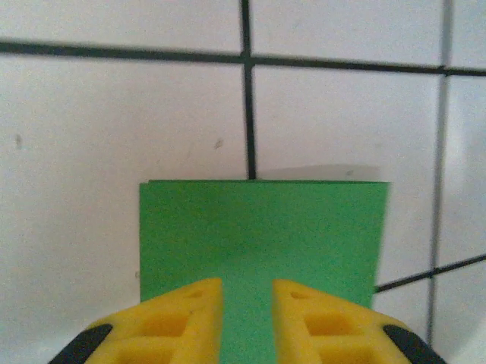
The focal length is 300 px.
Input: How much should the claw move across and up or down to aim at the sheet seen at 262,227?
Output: right by 0.6 cm, up by 0.7 cm
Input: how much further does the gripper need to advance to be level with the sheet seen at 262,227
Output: approx. 2.5 cm
